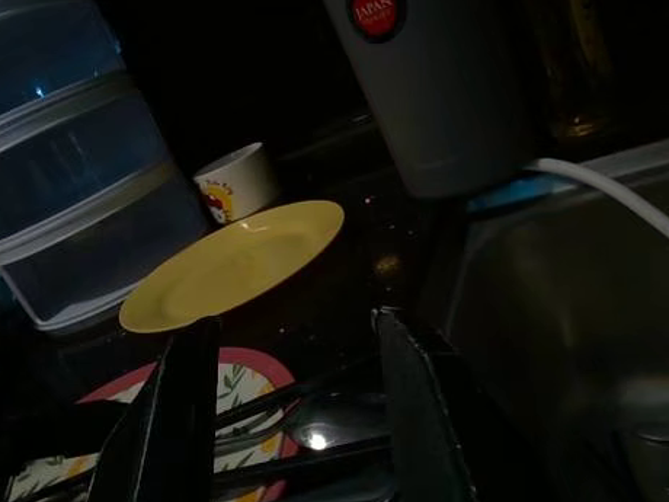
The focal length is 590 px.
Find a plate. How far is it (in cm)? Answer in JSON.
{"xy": [249, 256], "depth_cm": 55.7}
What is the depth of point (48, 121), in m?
0.547
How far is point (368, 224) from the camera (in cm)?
49.5
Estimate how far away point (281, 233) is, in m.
0.564
